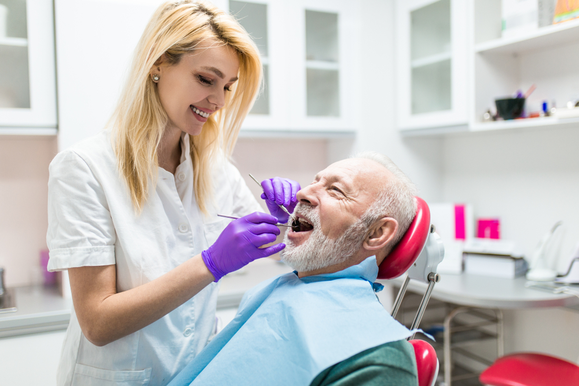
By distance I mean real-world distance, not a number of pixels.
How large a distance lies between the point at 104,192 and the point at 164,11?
503mm

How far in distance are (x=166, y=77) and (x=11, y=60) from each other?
120 cm

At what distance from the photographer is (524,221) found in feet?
8.04

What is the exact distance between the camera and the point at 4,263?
2.18 meters

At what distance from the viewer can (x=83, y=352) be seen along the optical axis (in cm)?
112

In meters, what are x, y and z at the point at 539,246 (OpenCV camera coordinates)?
(1.27, 0.27, 2.17)

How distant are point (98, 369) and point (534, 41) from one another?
231 cm

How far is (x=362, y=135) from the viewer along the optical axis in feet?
8.60

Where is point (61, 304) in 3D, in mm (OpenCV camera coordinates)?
(-999, 487, 1882)

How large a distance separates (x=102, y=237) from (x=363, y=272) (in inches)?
25.5

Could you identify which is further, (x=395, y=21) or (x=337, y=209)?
(x=395, y=21)

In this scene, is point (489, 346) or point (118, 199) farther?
point (489, 346)

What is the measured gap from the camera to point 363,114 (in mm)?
2613

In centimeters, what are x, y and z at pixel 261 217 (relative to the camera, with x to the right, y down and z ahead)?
(-7, 6, 112)

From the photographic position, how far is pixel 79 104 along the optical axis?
1932 millimetres

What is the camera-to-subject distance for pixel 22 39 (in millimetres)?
1904

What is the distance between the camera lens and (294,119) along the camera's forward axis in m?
2.43

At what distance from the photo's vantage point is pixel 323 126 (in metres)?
2.52

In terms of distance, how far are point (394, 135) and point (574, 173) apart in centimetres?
99

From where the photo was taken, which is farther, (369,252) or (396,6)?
(396,6)

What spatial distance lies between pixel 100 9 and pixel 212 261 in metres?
1.49
